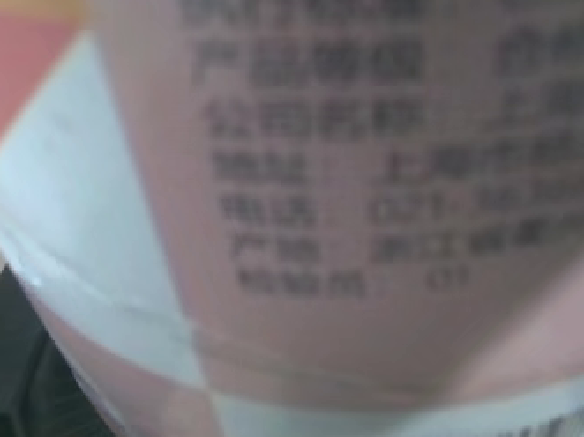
| the point at (30, 191) camera depth (inches) | 2 |
| the point at (131, 147) camera depth (inches) | 2 |
| the point at (92, 411) camera depth (inches) | 3 |
| the point at (131, 147) distance from the point at (57, 379) (inches) | 1 |
